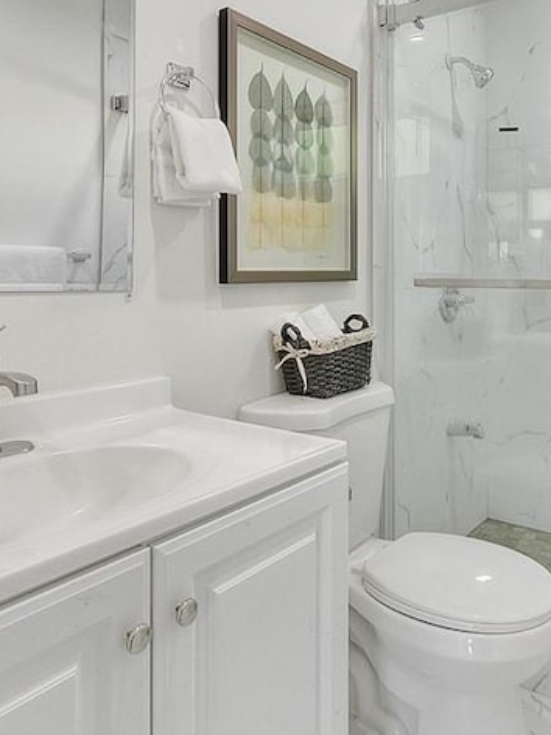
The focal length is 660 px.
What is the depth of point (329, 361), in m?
1.60
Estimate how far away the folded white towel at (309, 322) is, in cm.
168.2
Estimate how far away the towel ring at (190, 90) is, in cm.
135.5
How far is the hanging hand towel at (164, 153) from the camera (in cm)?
131.9
